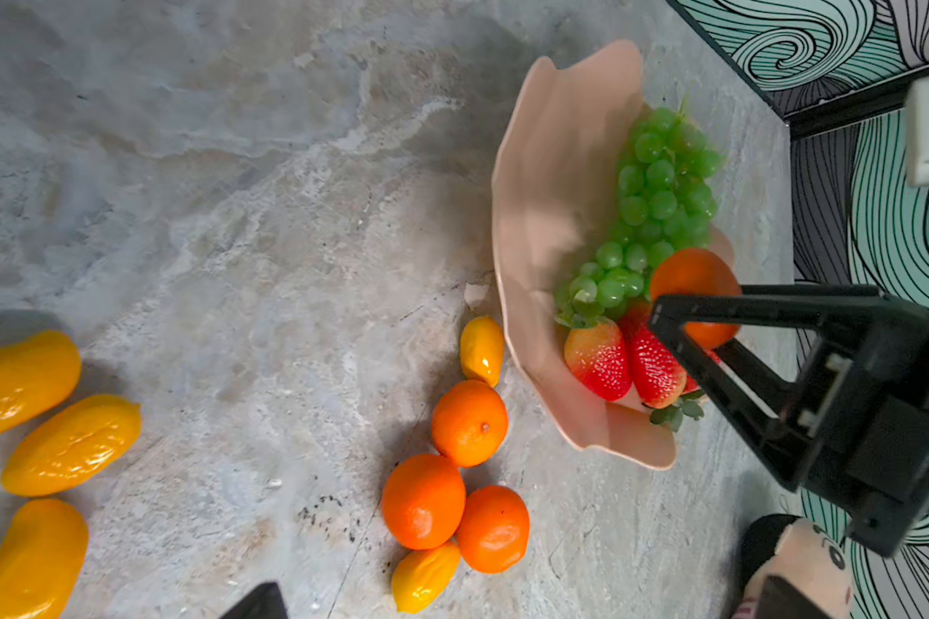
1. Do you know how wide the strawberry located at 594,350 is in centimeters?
3.7 centimetres
